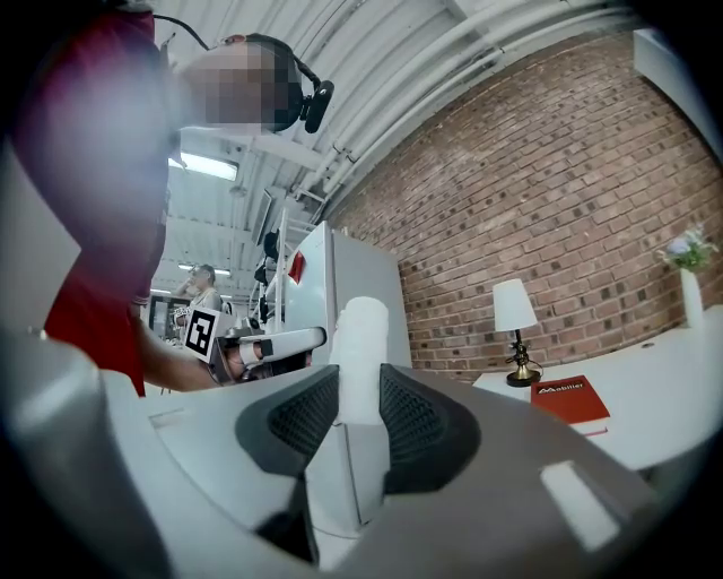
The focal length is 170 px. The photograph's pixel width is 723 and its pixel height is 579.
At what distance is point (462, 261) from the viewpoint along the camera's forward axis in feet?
2.665

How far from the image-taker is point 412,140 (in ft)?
3.701

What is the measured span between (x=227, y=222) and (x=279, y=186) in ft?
4.777

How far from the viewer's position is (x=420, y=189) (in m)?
1.056

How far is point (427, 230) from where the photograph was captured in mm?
1002

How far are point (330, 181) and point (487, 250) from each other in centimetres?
160.1

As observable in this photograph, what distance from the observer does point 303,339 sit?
190mm

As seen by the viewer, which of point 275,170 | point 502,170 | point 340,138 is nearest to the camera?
point 502,170

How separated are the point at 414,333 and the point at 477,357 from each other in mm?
394

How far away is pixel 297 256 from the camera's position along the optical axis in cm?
87.2

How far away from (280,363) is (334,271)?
1.743 feet

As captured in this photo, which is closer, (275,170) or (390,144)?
(390,144)

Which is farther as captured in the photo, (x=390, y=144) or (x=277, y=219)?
(x=277, y=219)

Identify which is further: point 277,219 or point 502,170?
point 277,219

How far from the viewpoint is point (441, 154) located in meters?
0.926

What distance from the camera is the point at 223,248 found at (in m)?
3.230

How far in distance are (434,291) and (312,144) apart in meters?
1.938

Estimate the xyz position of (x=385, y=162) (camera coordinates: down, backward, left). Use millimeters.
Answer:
(-1157, -1375, -237)

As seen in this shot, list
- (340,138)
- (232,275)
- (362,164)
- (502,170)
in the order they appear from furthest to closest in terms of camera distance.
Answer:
1. (232,275)
2. (362,164)
3. (340,138)
4. (502,170)

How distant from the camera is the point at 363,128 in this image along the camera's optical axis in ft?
3.724

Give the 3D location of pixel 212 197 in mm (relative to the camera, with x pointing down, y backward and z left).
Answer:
(-1386, -1976, 2288)

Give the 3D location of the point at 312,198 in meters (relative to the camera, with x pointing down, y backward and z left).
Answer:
(-1.100, -1.951, 0.599)
